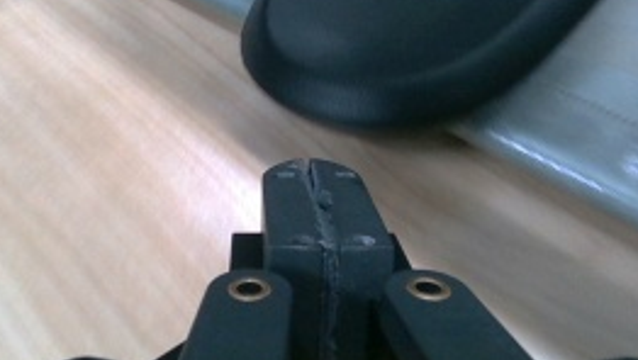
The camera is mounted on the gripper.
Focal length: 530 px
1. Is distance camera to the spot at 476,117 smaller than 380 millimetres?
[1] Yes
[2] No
[1]
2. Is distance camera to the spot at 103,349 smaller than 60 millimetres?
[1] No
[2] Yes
[1]
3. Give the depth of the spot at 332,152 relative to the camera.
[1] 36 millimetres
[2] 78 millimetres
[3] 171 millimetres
[3]
